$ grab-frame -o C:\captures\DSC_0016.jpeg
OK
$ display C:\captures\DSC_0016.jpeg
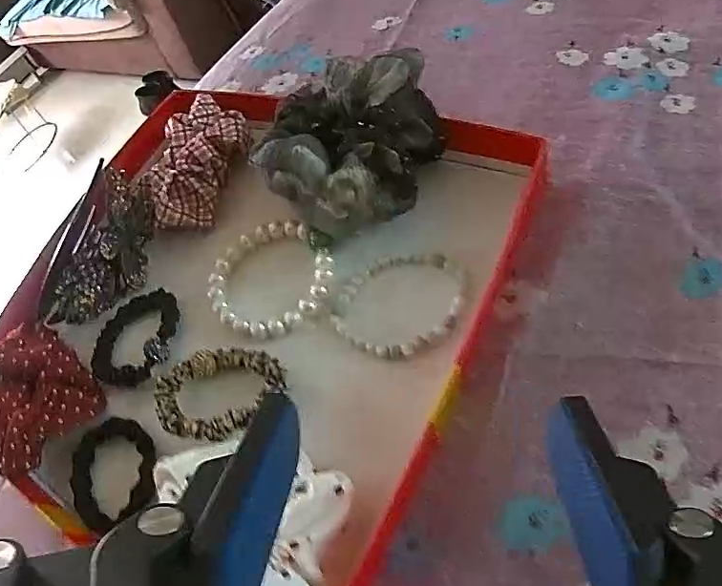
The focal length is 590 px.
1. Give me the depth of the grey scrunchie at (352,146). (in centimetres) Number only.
27.9
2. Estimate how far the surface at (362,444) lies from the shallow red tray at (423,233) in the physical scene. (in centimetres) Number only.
10.8
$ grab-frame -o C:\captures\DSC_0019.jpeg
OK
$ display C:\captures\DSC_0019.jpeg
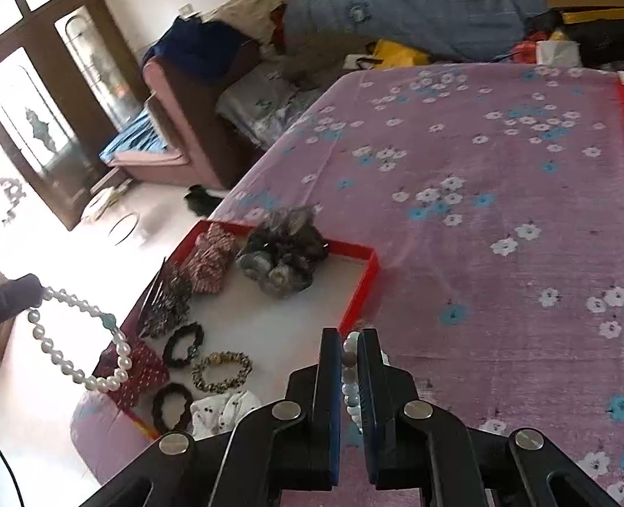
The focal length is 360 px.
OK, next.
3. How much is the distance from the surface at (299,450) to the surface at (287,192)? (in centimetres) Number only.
47.1
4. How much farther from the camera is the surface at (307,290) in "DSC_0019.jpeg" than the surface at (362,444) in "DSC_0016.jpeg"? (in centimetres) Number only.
13.7
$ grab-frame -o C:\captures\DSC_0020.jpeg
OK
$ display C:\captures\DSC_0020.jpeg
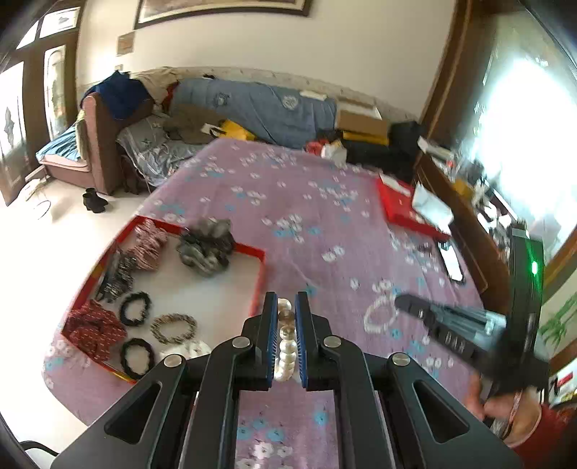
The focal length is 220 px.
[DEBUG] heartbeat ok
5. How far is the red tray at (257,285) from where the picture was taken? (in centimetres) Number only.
34.5
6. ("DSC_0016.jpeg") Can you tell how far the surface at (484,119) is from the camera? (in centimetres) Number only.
32.7
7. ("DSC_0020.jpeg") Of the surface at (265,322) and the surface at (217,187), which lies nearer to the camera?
surface at (265,322)
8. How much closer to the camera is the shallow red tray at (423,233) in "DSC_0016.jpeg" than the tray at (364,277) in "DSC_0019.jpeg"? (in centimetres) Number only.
4.9
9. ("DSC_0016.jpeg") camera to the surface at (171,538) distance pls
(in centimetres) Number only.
7.5
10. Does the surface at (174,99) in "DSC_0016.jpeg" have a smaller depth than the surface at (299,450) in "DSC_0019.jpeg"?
no
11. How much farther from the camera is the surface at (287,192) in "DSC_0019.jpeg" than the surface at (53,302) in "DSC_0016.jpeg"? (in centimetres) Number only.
21.5
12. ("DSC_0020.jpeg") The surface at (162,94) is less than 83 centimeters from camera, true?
no
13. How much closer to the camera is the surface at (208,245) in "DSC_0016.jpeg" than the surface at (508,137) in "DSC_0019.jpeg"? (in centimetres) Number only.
11.0
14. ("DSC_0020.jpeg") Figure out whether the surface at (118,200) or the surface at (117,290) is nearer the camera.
surface at (117,290)
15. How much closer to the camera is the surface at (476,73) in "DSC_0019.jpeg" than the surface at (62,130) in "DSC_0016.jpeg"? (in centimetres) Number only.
165.8
